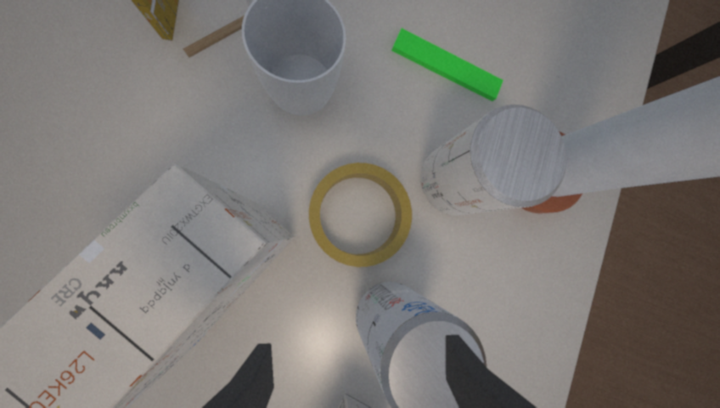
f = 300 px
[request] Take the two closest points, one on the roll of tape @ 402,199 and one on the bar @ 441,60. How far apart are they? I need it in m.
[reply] 0.128 metres
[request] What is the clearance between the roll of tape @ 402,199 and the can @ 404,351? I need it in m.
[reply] 0.021 metres
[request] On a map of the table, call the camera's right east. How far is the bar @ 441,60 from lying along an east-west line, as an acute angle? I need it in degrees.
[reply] 23 deg
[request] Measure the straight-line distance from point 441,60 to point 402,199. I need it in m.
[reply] 0.160 metres
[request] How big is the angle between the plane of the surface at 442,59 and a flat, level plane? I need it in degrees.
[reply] 0 deg
